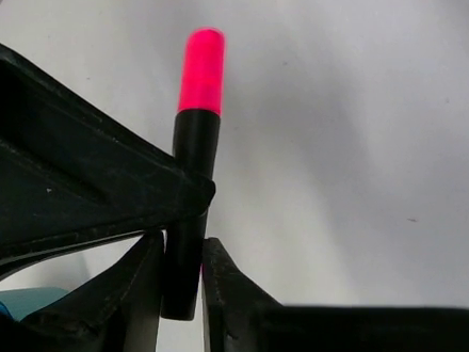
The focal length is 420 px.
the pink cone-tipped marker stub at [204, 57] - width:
1.5cm
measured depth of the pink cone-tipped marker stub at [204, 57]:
15.3cm
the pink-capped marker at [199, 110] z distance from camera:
14.8cm
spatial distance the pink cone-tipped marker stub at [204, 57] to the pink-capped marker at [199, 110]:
2.2cm
